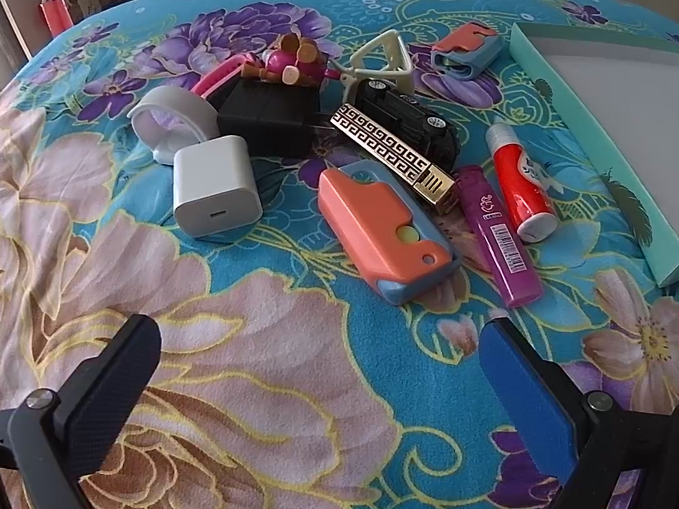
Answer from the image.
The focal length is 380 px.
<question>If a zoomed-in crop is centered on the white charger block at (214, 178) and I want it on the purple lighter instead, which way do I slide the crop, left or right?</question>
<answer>Right</answer>
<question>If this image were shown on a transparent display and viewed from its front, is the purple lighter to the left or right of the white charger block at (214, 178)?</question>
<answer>Right</answer>
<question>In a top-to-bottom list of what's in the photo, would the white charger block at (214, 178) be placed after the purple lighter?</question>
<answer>No</answer>
